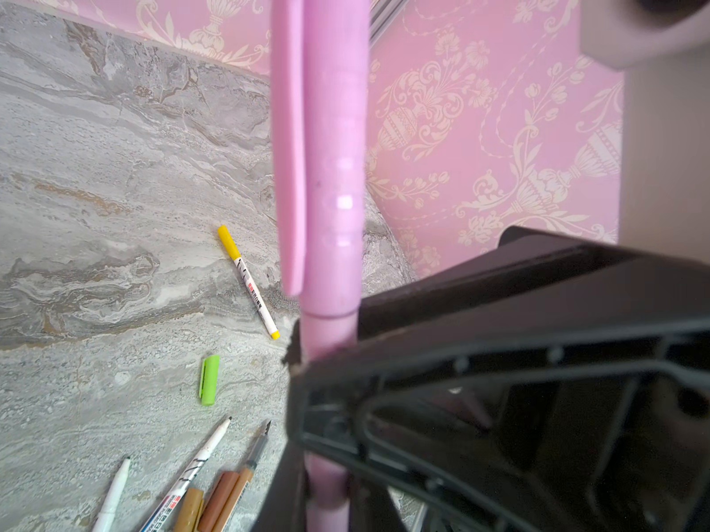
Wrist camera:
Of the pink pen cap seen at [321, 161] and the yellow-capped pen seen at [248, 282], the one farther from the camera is the yellow-capped pen.
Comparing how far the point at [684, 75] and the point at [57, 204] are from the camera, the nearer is the point at [684, 75].
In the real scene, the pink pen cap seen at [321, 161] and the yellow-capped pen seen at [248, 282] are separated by 0.32m, point to point.
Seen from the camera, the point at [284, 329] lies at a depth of 0.36m.
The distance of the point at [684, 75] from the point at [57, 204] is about 0.38m.
